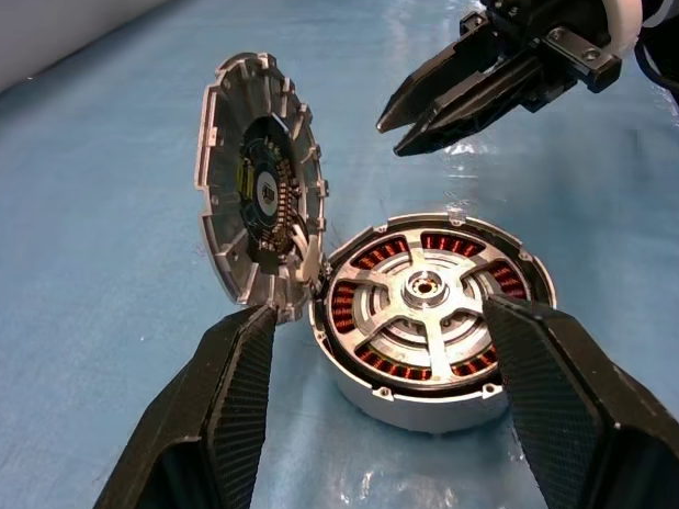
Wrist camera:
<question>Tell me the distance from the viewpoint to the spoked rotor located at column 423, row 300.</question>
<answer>It's 16.7 cm away.</answer>
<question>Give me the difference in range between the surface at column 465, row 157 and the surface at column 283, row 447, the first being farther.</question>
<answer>It's 11.9 cm farther away.</answer>
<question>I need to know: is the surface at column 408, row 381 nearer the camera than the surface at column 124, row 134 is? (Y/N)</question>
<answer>Y.</answer>
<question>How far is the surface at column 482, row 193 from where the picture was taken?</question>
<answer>It's 26.0 cm away.</answer>
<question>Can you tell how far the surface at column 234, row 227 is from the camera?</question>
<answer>About 12.9 cm from the camera.</answer>
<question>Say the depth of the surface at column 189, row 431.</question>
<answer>Somewhere near 6.3 cm.</answer>
